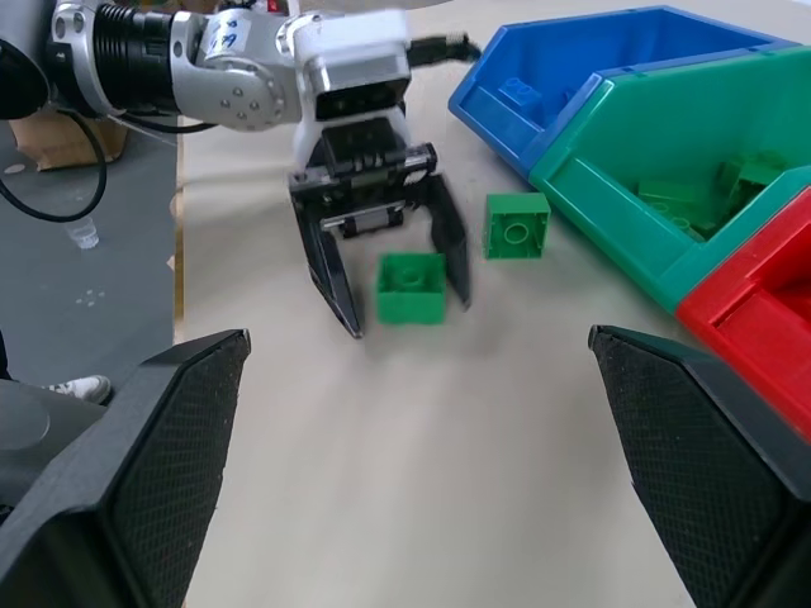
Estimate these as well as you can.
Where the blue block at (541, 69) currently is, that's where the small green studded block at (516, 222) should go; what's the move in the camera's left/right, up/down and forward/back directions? right by 0.045 metres / up by 0.134 metres / forward by 0.106 metres
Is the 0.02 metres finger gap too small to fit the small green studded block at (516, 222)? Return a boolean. true
